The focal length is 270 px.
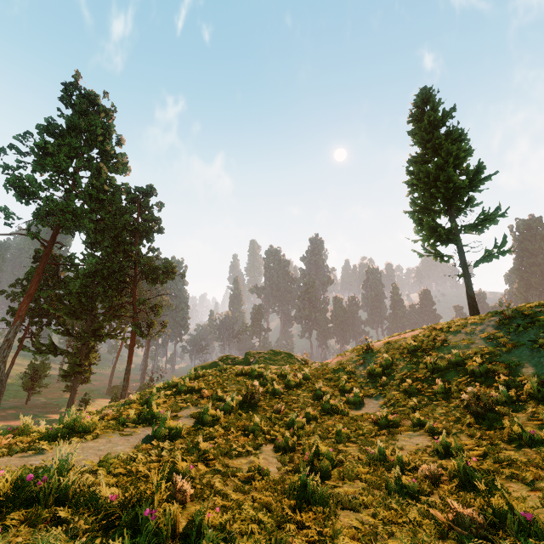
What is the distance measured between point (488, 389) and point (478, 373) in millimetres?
1085

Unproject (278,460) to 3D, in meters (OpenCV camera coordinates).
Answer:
(0.12, 3.67, 5.31)

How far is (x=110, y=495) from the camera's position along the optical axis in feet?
9.30

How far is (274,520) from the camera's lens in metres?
3.08

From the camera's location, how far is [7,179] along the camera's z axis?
88.1ft

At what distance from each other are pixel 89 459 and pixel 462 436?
24.8ft

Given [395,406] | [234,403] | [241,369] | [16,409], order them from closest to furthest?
[234,403] < [395,406] < [241,369] < [16,409]

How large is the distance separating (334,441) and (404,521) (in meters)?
3.59

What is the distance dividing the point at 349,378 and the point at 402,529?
9641mm

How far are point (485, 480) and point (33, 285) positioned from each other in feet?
134

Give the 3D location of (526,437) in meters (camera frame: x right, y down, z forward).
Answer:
(5.13, 3.33, 5.48)

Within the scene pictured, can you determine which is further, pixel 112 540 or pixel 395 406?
pixel 395 406

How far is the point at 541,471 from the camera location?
167 inches

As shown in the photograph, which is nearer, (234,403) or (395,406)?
(234,403)

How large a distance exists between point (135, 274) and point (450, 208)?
32.7 m

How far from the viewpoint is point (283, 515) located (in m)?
3.31

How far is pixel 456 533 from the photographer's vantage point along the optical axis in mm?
3039

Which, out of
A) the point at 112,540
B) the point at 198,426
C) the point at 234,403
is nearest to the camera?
the point at 112,540

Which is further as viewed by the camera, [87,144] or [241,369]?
[87,144]

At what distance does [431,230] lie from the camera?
15.9 metres

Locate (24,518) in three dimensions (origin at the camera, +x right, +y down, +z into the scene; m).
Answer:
(-2.32, 2.30, 2.54)

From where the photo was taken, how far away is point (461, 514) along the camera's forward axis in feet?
10.7

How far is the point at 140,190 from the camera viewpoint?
114 ft
